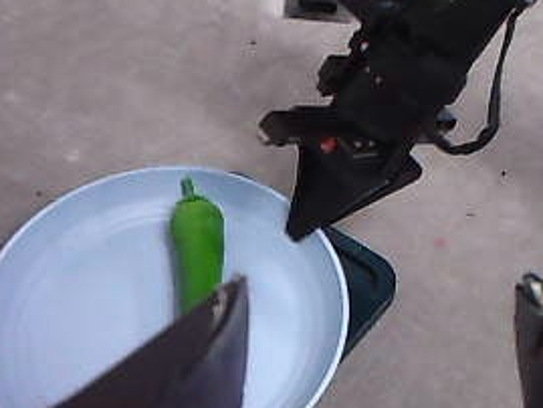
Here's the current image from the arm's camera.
<question>Work out how far the pepper located at [198, 245] is from the camera's viewpoint.
1: 57 inches
2: 23 inches
3: 36 inches
4: 91 inches</question>
<answer>2</answer>
<question>Hey, which is nearer the camera, the spot at pixel [531, 112] or the plate located at [89, 326]?
1: the plate located at [89, 326]
2: the spot at pixel [531, 112]</question>
<answer>1</answer>
<question>What depth would a depth sensor at the camera report for the spot at pixel [350, 263]?
1: 34 inches
2: 17 inches
3: 24 inches</question>
<answer>3</answer>
<question>Say the depth of the spot at pixel [368, 186].
1: 14 inches
2: 20 inches
3: 10 inches
4: 28 inches</question>
<answer>2</answer>
<question>Which of the spot at pixel [416, 71] or the spot at pixel [364, 239] is the shorter distance from the camera?
1: the spot at pixel [416, 71]
2: the spot at pixel [364, 239]</question>
<answer>1</answer>
<question>At what distance from the camera does the spot at pixel [172, 271] appear?
1: 24 inches
2: 12 inches</question>
<answer>1</answer>
<question>depth from camera for the spot at pixel [221, 301]
1: 5 inches
2: 3 inches</question>
<answer>1</answer>
